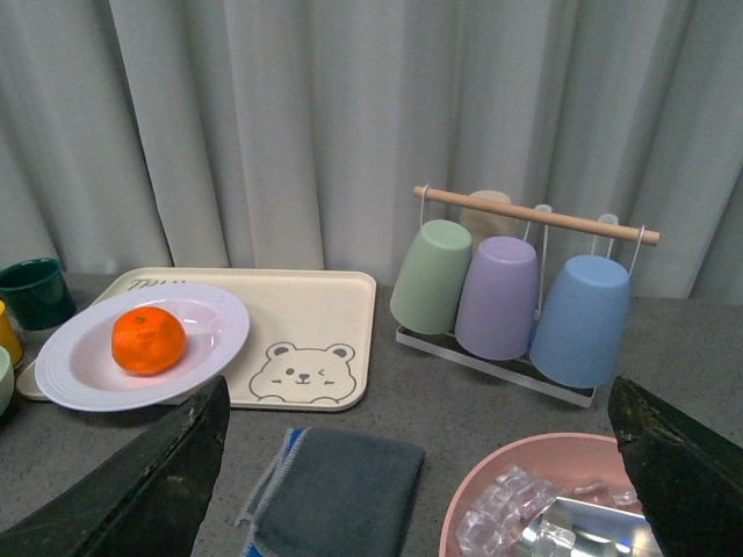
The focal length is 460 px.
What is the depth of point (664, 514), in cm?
8.4
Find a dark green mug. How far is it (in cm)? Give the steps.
Pixel: (35, 293)
Opposite edges: (23, 261), (46, 327)
Size in pixels = sqrt((46 - 23)**2 + (327 - 261)**2) = 70 px
Real size ~ 9.5 cm
Distance from the camera = focal length * real size / size in pixels = 460 * 9.5 / 70 = 62.4 cm
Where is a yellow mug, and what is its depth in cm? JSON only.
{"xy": [6, 331], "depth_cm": 53.8}
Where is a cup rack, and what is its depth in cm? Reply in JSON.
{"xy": [517, 371], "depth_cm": 50.2}
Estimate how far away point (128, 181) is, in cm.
62.8
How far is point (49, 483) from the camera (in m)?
0.405
